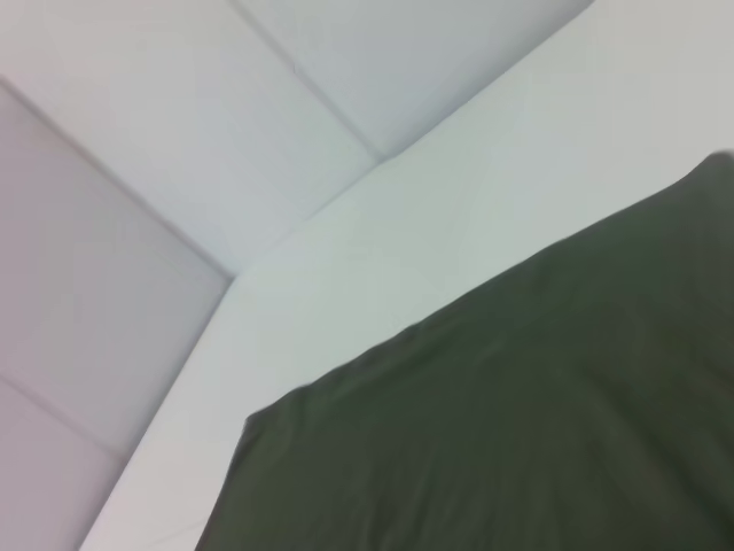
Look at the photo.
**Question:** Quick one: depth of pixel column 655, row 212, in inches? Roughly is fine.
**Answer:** About 18 inches.

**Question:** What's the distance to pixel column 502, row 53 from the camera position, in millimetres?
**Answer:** About 934 millimetres.

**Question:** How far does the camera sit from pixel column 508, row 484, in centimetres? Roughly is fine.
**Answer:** About 39 centimetres.

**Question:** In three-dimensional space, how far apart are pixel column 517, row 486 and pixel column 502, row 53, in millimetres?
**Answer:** About 694 millimetres.

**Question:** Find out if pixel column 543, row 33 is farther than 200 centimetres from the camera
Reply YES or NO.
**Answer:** NO.

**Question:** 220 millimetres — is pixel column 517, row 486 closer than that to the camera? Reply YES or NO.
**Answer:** NO.

